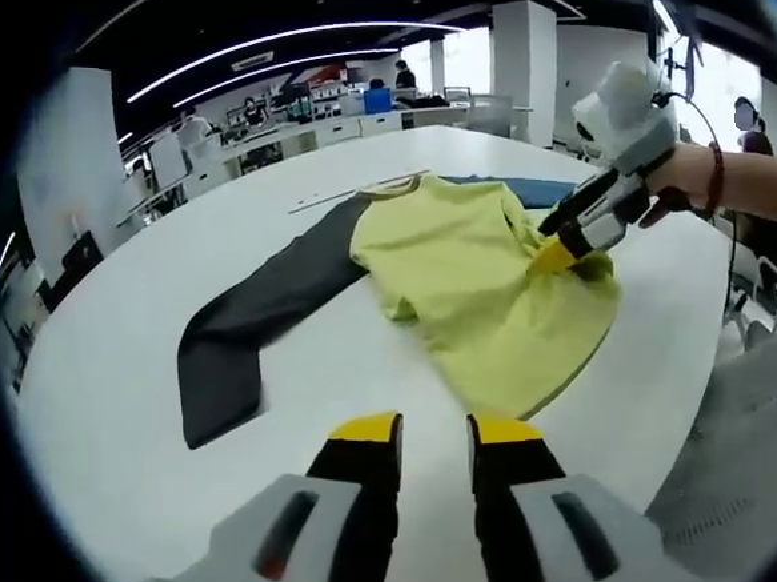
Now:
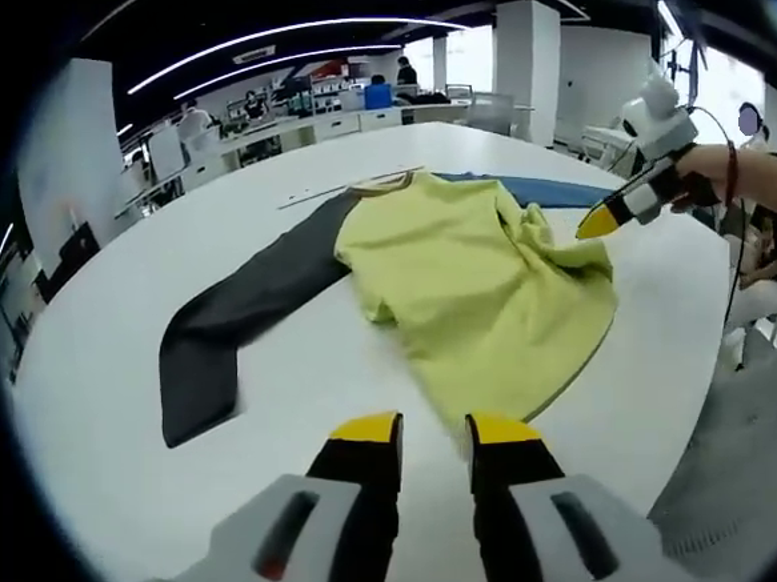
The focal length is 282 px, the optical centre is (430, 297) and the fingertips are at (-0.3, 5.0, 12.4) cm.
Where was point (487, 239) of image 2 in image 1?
[496, 239]
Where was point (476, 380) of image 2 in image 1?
[492, 371]
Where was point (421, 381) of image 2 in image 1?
[443, 372]
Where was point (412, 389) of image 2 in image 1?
[434, 380]
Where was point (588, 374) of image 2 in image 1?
[593, 365]
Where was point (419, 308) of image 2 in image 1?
[437, 304]
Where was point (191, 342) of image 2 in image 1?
[209, 345]
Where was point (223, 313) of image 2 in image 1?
[240, 315]
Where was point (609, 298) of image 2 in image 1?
[612, 292]
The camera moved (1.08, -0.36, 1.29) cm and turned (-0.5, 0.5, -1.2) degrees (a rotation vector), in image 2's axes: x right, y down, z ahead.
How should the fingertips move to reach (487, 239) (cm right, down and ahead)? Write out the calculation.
In image 1: (496, 239)
Lens distortion: small
With the camera's turn undone = (496, 239) rotated by (0.5, -0.5, 1.2) degrees = (495, 238)
Shift in x = 495 − 487 = 8 px, too small to triangulate
Estimated depth ≈ 28.8 cm
Right of the camera ≈ 5.9 cm
Down from the camera ≈ -6.1 cm
From the fingertips = (right, down, depth) − fingertips = (5.9, -6.1, 28.8) − (-0.3, 5.0, 12.4) = (6.2, -11.1, 16.4) cm
Would the fingertips close on that exact spot? no
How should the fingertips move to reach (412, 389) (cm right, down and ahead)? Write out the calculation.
In image 1: (434, 380)
Lens distortion: small
With the camera's turn undone = (434, 380) rotated by (0.5, -0.5, 1.2) degrees = (430, 377)
Shift in x = 430 − 412 = 18 px
Pixels from centre = 430 − 430 = 0 px
Depth = (focal length × move right − pixels from centre × move ahead) / shift = (282 × 1.08 − 0 × 1.29) / 18 = (304.56 − 0) / 18 = 304.56 / 18 = 16.9 cm
Right of the camera ≈ -1.2 cm
Down from the camera ≈ 5.8 cm
From the fingertips = (right, down, depth) − fingertips = (-1.2, 5.8, 16.9) − (-0.3, 5.0, 12.4) = (-0.9, 0.8, 4.5) cm
Would the fingertips close on that exact spot? no
